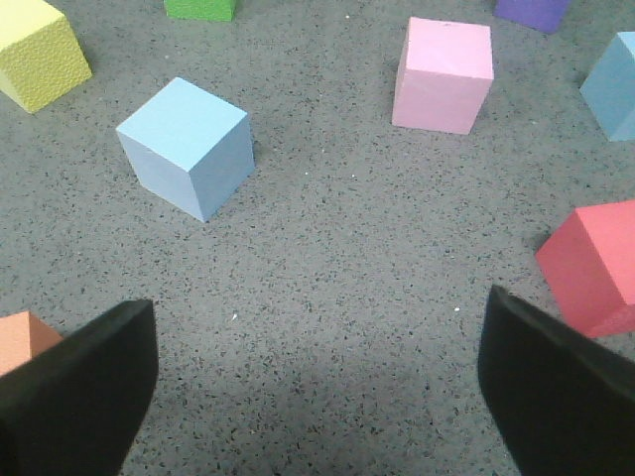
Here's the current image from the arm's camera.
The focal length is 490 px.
How far does the camera sit from the blue block @ (612, 71)?
(A) 15.1 inches
(B) 8.2 inches
(C) 27.8 inches
A

distance camera the yellow cube @ (34, 55)
(A) 30.1 inches
(B) 14.3 inches
(C) 63.4 inches
B

camera to the orange cube @ (26, 336) distance pls
(A) 9.3 inches
(B) 4.6 inches
A

Less than 10 inches from the camera: is that where pixel (345, 186) is?
(A) Yes
(B) No
B

Which lies at a shorter distance from the camera: pixel (575, 423) or pixel (391, 284)?
(A) pixel (575, 423)
(B) pixel (391, 284)
A

What's farther from the viewpoint: pixel (97, 433) or pixel (265, 379)?
(A) pixel (97, 433)
(B) pixel (265, 379)
B

Assess if pixel (83, 223) is at a larger distance from the camera than pixel (249, 410).
(A) No
(B) Yes
B

What is the distance between the yellow cube @ (34, 55) and the blue block @ (612, 71), measured point to point?
(A) 8.6 inches
(B) 17.4 inches
(C) 71.3 inches
(D) 35.2 inches
B

